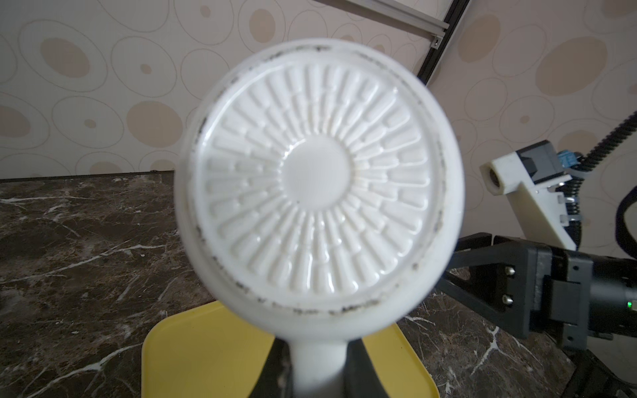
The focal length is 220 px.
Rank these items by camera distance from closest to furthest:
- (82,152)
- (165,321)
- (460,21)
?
(165,321) → (82,152) → (460,21)

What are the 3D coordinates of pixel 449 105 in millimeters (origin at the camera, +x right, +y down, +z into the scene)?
(420, -276, 699)

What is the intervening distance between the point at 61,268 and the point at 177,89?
1.211 ft

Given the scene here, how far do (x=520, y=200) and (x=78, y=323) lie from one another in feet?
1.78

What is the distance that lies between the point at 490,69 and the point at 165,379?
909 millimetres

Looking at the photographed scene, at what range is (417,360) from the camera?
369 mm

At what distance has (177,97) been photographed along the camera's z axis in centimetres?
49.9

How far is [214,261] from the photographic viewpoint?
6.2 centimetres

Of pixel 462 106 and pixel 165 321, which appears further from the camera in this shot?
pixel 462 106

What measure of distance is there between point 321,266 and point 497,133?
0.75 metres

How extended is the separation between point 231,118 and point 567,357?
76.9 centimetres

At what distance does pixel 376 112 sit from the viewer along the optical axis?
6.9 centimetres

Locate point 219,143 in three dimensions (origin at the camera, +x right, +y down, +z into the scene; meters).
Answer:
(-0.029, -0.016, 0.068)

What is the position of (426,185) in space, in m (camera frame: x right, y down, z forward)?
(0.033, -0.004, 0.066)

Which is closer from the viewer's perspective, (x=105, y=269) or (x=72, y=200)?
(x=105, y=269)

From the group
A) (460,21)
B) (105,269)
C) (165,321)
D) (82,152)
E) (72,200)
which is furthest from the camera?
(460,21)

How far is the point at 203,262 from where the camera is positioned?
0.06 m

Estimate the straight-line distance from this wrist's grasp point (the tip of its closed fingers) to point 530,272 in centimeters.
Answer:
17.4

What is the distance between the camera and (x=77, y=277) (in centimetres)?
34.4

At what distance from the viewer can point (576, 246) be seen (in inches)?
6.79

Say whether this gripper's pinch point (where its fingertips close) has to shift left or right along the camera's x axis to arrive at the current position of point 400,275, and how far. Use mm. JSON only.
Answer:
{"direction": "right", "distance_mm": 24}

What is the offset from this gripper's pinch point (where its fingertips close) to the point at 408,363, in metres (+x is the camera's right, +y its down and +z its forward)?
(0.153, 0.202, 0.273)

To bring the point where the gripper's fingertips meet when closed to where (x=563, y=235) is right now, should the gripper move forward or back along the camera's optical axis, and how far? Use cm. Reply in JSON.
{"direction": "forward", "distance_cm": 8.1}

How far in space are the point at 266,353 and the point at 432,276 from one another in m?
0.33

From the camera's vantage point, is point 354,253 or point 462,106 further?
point 462,106

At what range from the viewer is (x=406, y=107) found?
0.07 meters

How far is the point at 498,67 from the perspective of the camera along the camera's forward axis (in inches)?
22.85
